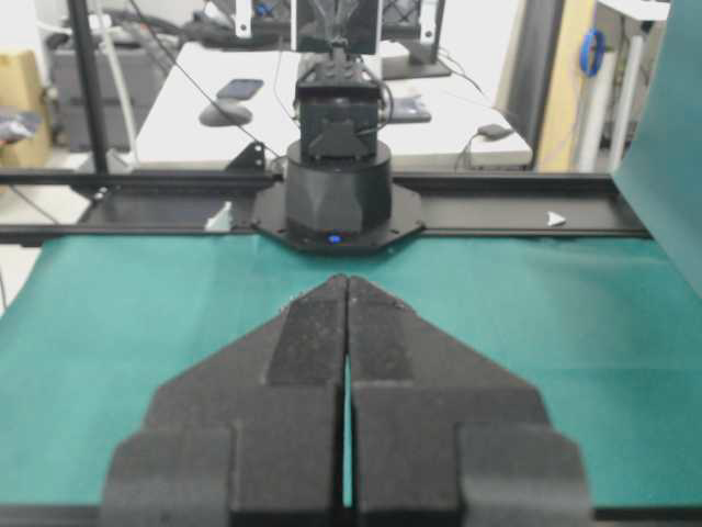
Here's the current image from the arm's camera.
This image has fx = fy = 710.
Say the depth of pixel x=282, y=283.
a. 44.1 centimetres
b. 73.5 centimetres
b

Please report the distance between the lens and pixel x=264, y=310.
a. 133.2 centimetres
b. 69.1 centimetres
b

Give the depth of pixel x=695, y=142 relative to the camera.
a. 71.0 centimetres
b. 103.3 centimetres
a

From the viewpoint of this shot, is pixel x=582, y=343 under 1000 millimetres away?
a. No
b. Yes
b

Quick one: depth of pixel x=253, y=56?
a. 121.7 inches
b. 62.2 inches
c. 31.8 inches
b

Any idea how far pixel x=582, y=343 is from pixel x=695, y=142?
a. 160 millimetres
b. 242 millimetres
b

